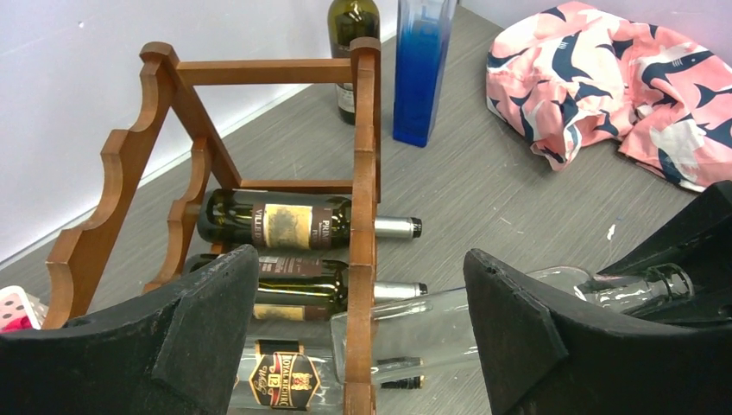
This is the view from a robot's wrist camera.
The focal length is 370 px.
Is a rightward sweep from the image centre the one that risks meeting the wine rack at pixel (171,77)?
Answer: No
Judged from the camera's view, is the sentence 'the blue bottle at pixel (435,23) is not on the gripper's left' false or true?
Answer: True
